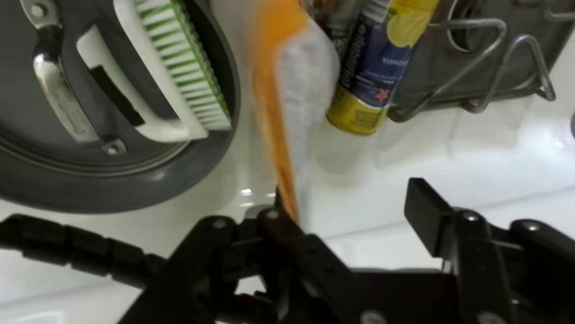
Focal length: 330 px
Query: Say the depth of the spot at x=45, y=21. In cm, please. Round it. Just the number.
Result: 18
Query: Any idea how far the grey pan seen at x=112, y=175 is from the spot at x=47, y=158, in cm? Round it. Just the number.
Result: 5
Query: Point to the green-and-white brush, then give the depth in cm.
Result: x=179, y=62, 19 centimetres
Query: I'd like the distance from the camera to the spot at x=304, y=276. In cm, please. Round it. Just the number.
Result: 9
